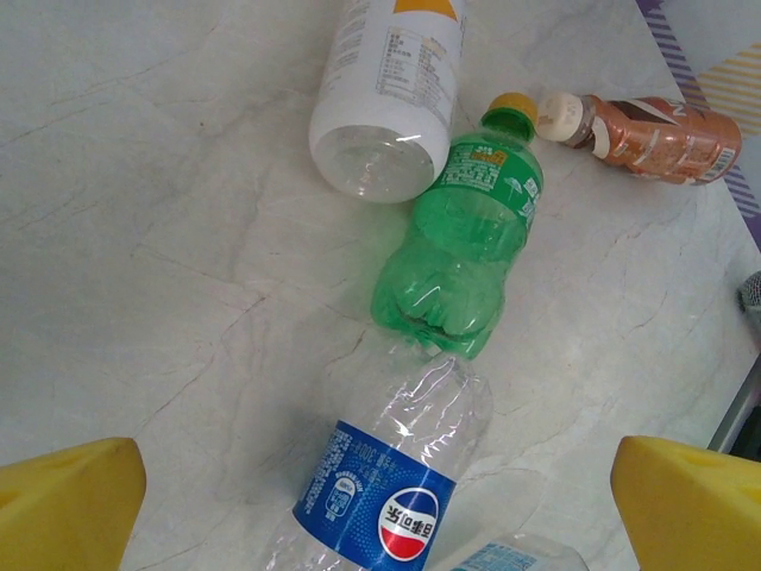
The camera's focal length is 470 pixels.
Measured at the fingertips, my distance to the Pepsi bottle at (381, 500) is 3.5 in.
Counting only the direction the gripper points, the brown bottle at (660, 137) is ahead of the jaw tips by 10.8 in.
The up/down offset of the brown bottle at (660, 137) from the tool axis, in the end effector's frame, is 0.9 in up.
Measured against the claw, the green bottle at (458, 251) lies right.
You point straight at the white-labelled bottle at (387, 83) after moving 0.2 in to the right and 2.5 in up.
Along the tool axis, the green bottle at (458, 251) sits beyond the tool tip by 5.2 in.
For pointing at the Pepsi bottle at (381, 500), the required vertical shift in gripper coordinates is down.
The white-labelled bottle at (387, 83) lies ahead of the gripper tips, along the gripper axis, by 5.6 in.
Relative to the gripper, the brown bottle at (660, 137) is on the right.
